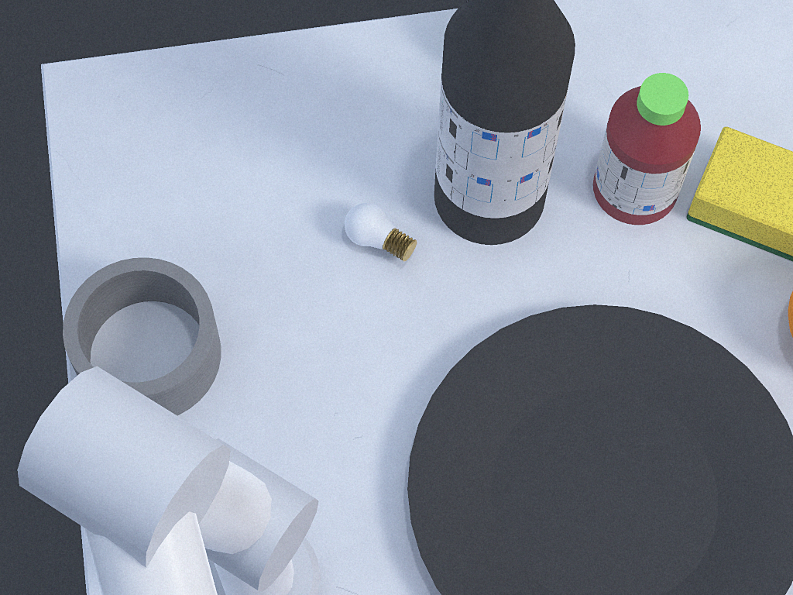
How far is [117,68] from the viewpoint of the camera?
112.8 cm

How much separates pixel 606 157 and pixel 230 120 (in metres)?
0.265

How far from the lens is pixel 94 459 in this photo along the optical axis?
0.597 meters

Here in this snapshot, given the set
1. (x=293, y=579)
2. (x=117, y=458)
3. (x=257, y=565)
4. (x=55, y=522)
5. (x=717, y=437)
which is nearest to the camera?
(x=117, y=458)

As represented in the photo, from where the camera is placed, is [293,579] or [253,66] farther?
[253,66]

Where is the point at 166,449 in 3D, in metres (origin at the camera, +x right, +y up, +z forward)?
(-0.086, -0.057, 0.599)

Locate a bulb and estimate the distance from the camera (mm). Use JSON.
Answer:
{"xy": [377, 231], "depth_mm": 1051}

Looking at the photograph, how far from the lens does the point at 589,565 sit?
0.980 meters

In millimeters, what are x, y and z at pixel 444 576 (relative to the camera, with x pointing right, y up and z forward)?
(29, -169, 964)

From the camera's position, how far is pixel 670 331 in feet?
3.382

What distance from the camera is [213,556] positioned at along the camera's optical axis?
0.814 metres

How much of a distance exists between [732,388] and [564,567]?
15.9 cm

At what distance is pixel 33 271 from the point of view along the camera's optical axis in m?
2.016

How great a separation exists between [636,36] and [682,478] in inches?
13.03

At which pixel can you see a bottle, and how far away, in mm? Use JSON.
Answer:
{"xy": [647, 150], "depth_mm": 1000}

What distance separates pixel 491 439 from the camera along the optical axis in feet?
3.316

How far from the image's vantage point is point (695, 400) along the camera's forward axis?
102.0 cm

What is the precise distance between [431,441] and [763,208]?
0.882 feet

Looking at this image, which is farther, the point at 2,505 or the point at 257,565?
the point at 2,505
